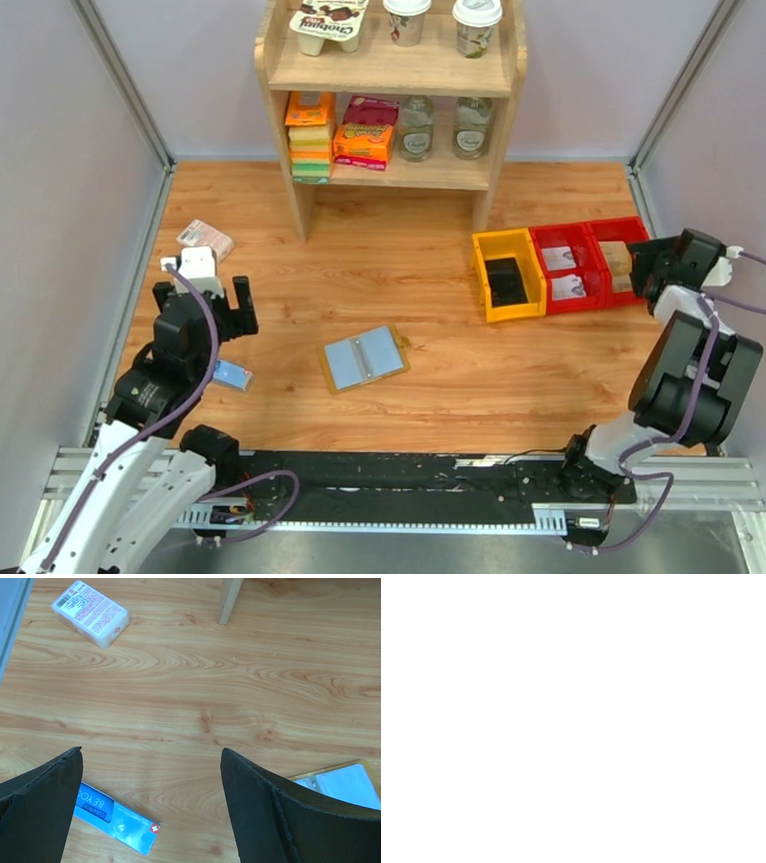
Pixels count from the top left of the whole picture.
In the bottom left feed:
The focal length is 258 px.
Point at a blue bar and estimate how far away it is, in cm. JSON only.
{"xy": [117, 818], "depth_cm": 30.6}
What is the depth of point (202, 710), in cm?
37.7
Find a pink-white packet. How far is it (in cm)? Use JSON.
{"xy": [89, 613], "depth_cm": 40.1}
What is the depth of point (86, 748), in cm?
36.5
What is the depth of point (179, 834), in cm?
32.8
